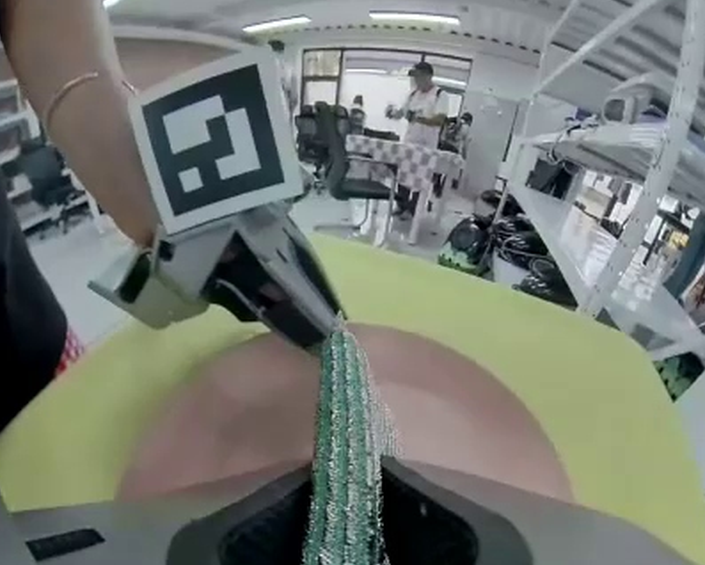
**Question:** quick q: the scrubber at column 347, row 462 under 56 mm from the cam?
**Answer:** no

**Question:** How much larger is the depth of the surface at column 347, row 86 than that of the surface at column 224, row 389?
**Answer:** roughly 4732 mm

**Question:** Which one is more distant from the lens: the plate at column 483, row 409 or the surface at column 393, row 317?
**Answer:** the surface at column 393, row 317

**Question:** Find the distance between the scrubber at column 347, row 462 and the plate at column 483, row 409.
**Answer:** roughly 131 mm

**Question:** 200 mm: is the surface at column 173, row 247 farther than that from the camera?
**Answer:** no

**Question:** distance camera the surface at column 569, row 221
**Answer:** roughly 1243 mm

